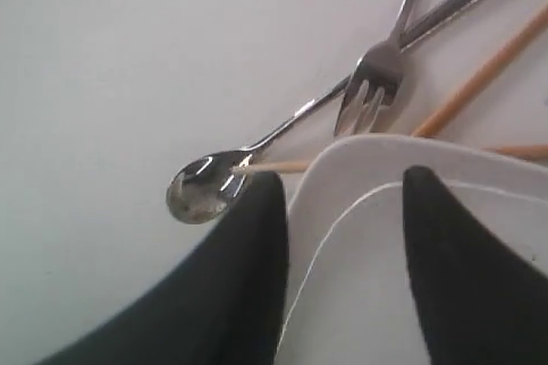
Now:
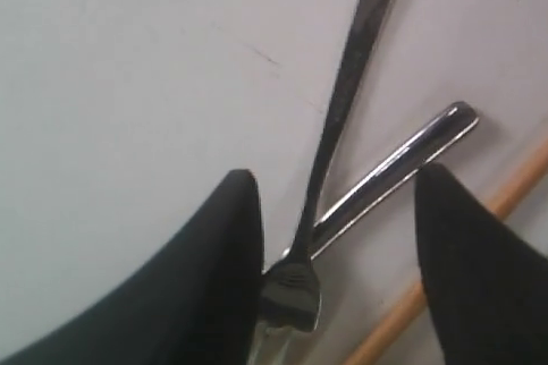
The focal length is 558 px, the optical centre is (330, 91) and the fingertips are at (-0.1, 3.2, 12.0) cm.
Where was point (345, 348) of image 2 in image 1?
[416, 122]
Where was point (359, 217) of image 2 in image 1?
[433, 29]
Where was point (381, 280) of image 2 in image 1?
[442, 82]
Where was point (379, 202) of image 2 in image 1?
[448, 21]
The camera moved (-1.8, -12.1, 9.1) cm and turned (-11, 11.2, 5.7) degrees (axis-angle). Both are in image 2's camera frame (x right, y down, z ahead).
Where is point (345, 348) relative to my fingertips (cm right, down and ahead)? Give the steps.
Same point in image 1: (416, 122)
Lens distortion: small
Corrected for the turn = (416, 122) rotated by (11, -11.2, -5.7) degrees = (304, 11)
Disparity in y = 11 - 348 = -337 px
Pixels from centre = 11 - 91 = -80 px
Depth = (focal length * move down - pixels from centre * move ahead) / disparity = (558 * (-12.1) - (-80) * 9.1) / (-337) = (-6751.8 - (-728)) / (-337) = -6023.8 / (-337) = 17.9 cm
Right of the camera = (x - centre x) * depth / focal length = (345 - 330) * 17.9 / 558 = 0.5 cm
Down from the camera = (y - centre y) * depth / focal length = (348 - 91) * 17.9 / 558 = 8.2 cm
From the fingertips = (right, down, depth) - fingertips = (0.5, 8.2, 17.9) - (-0.1, 3.2, 12.0) = (0.6, 5.0, 5.9) cm
Is that point where the fingertips would close? no
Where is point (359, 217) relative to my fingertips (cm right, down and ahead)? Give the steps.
Same point in image 1: (433, 29)
Lens distortion: small
Corrected for the turn = (433, 29) rotated by (11, -11.2, -5.7) degrees = (312, -86)
Disparity in y = -86 - 217 = -303 px
Pixels from centre = -86 - 91 = -177 px
Depth = (focal length * move down - pixels from centre * move ahead) / disparity = (558 * (-12.1) - (-177) * 9.1) / (-303) = (-6751.8 - (-1610.7)) / (-303) = -5141.1 / (-303) = 17.0 cm
Right of the camera = (x - centre x) * depth / focal length = (359 - 330) * 17.0 / 558 = 0.9 cm
Down from the camera = (y - centre y) * depth / focal length = (217 - 91) * 17.0 / 558 = 3.8 cm
From the fingertips = (right, down, depth) - fingertips = (0.9, 3.8, 17.0) - (-0.1, 3.2, 12.0) = (1.0, 0.6, 5.0) cm
Is that point where the fingertips would close? no
